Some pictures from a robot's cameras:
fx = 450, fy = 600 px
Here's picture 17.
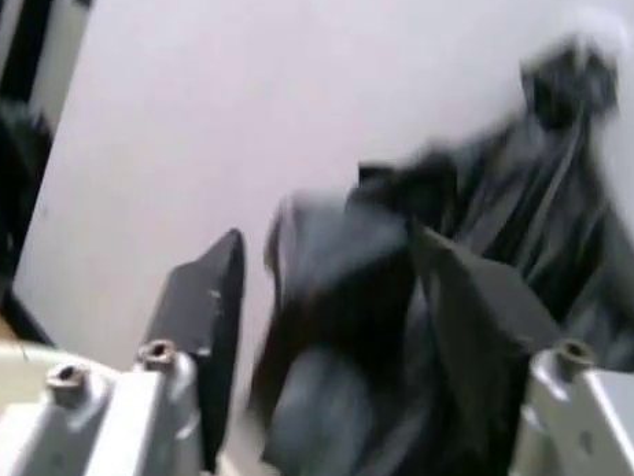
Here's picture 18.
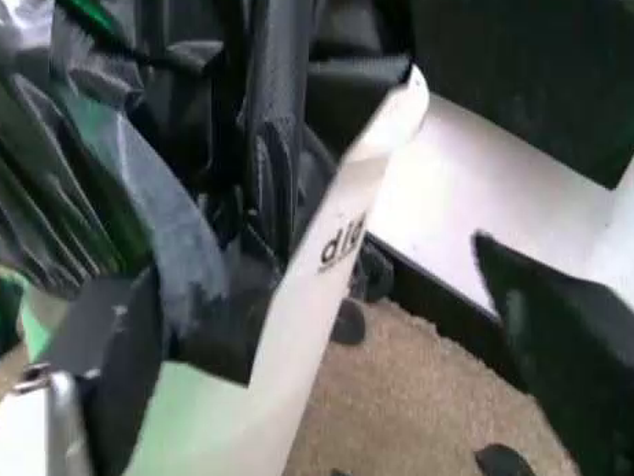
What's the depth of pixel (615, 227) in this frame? 0.468 m.
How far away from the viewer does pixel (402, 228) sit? I'd say 0.581 m.
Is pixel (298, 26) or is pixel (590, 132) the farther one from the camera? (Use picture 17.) Pixel (298, 26) is the farther one.
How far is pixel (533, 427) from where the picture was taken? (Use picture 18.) Somewhere near 0.515 m.
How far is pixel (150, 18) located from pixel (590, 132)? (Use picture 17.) ~0.632 m
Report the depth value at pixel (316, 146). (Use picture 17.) 0.558 m.
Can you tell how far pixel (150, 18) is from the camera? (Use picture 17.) The depth is 0.718 m.
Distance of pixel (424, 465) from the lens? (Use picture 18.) 0.445 m or so.
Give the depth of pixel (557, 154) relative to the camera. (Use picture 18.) Around 0.445 m.
